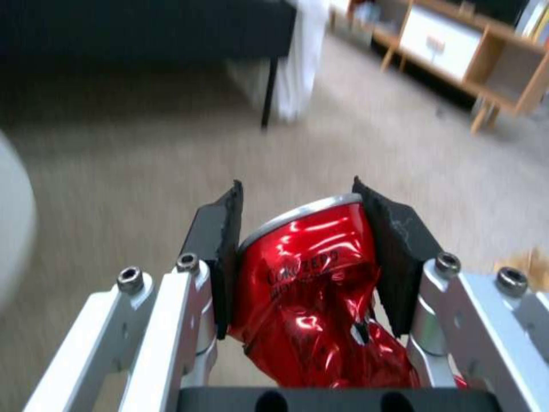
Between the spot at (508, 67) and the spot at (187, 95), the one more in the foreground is the spot at (187, 95).
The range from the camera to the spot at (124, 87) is 956 mm.
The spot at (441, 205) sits 950 mm from the camera.
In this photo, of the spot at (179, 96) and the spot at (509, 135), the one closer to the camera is the spot at (179, 96).
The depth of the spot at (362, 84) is 1670 mm.
